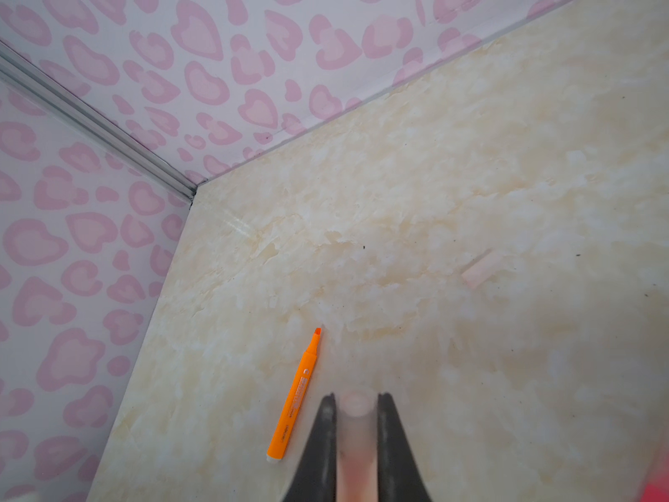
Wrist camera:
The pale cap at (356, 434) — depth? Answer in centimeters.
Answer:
Roughly 9.2 cm
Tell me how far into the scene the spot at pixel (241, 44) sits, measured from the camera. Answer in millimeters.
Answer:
Roughly 442 mm
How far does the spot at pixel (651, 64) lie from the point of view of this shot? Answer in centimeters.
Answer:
Roughly 24.1 cm
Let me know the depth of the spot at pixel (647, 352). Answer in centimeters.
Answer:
Roughly 16.9 cm
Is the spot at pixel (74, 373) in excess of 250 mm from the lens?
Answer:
Yes
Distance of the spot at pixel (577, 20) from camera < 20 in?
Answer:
Yes
